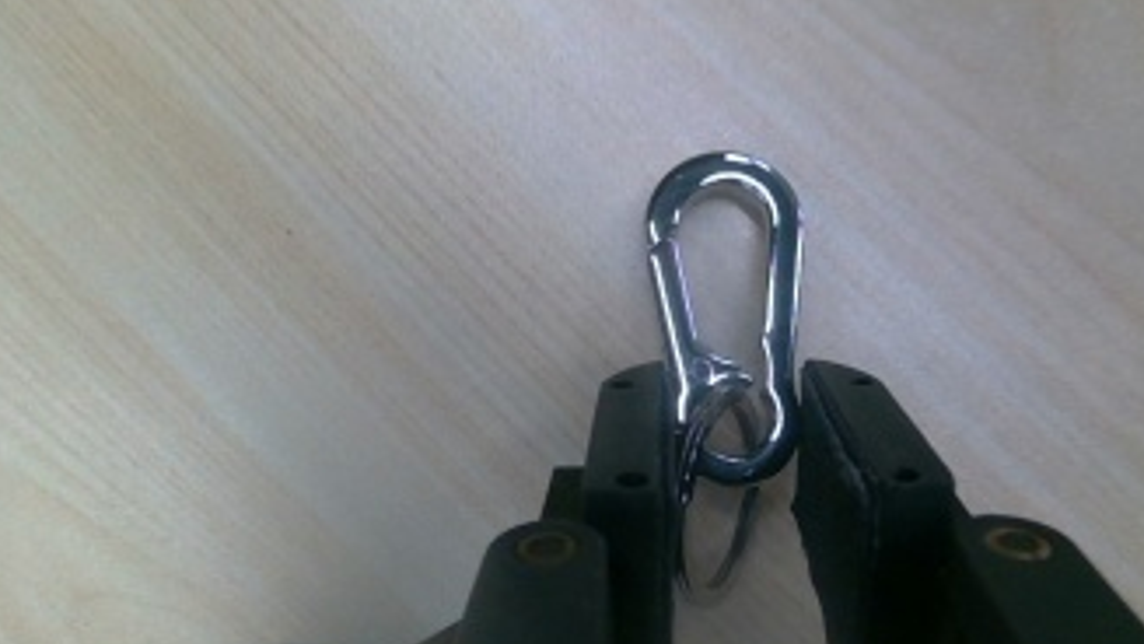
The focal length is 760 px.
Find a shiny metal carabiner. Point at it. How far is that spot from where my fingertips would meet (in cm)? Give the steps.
Where the fingertips would meet: pixel (727, 425), depth ≈ 11.2 cm
Shiny metal carabiner: pixel (711, 379), depth ≈ 9.6 cm
Forward = object depth - fingertip depth = 9.6 - 11.2 = -1.6 cm
Right of the fingertips ≈ -0.3 cm
Down from the fingertips ≈ -0.7 cm
Distance = sqrt(forward^2 + right^2 + down^2) = sqrt((-1.6)^2 + (-0.3)^2 + (-0.7)^2) = 1.8 cm
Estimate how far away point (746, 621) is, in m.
0.12
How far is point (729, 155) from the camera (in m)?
0.12
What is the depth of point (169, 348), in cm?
11.9
